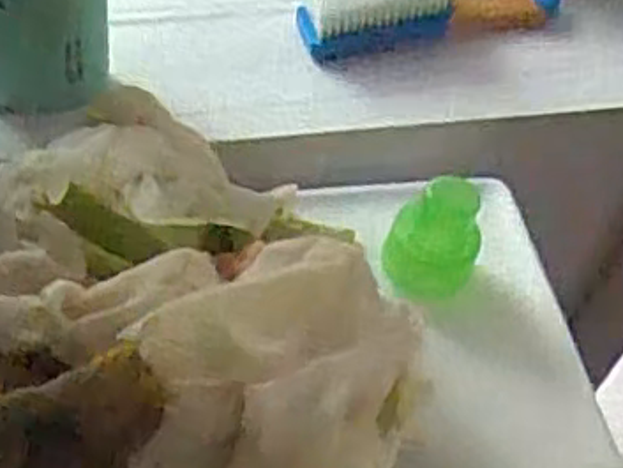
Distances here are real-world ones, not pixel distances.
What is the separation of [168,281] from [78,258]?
1.47 inches

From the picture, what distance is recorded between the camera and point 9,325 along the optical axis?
1.298 feet

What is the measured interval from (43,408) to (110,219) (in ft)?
0.27

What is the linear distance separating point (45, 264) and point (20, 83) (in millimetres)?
164

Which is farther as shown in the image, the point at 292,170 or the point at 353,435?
the point at 292,170

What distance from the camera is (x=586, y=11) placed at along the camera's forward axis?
0.65m

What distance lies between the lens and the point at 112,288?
388 mm

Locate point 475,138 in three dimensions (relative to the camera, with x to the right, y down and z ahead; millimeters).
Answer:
(90, -52, 594)

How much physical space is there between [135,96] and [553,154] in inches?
10.18

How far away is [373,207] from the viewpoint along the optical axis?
1.820 feet

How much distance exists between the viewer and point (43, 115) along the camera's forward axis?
1.765 feet

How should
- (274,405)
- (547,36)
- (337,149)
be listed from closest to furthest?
(274,405) < (337,149) < (547,36)

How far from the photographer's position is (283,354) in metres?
0.39

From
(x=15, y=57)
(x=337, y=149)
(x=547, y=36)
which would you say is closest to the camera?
(x=15, y=57)

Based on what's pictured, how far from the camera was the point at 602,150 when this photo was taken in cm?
62.7

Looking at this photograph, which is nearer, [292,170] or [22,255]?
[22,255]

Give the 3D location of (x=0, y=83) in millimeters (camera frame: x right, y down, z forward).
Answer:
(-162, -79, 528)

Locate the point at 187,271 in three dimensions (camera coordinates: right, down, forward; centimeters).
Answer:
(-5.0, 1.5, 41.1)

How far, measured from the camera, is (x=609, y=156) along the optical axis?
632 mm

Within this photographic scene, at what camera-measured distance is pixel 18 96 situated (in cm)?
53.2

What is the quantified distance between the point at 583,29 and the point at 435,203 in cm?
21.1

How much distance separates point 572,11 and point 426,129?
134 millimetres

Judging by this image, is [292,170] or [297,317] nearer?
[297,317]
